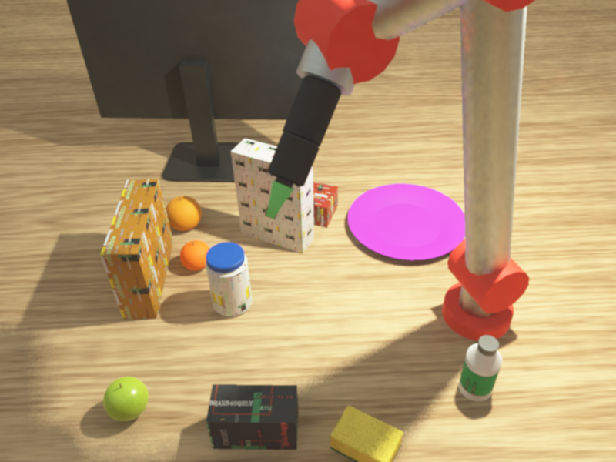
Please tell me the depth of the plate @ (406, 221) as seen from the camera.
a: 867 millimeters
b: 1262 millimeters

b: 1262 millimeters

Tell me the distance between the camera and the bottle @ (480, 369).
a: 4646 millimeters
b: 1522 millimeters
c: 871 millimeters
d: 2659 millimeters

c: 871 millimeters

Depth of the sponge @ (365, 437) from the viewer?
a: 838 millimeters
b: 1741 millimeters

a: 838 millimeters

